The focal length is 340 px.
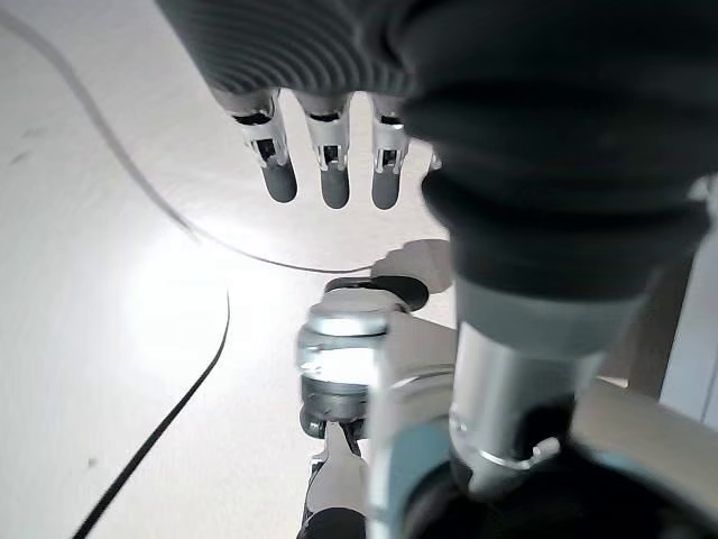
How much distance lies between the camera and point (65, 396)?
27.01 inches

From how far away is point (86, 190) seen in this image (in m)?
0.627

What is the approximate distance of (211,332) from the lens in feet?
2.145

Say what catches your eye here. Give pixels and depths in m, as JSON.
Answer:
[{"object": "floor", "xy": [100, 280], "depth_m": 0.649}]

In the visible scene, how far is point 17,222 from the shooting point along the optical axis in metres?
0.641

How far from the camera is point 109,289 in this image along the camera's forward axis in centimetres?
65.0

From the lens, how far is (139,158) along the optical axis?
2.022 feet

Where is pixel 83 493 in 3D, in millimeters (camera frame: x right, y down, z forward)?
(-556, 400, 716)

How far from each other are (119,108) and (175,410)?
55.5 centimetres

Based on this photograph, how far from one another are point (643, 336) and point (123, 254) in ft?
3.202

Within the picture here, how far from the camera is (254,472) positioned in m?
0.691

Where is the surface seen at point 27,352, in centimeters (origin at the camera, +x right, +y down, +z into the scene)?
(-63.4, 10.5, 67.6)

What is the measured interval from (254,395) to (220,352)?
0.106 meters

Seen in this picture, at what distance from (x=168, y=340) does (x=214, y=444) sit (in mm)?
222

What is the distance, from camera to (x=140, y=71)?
23.66 inches
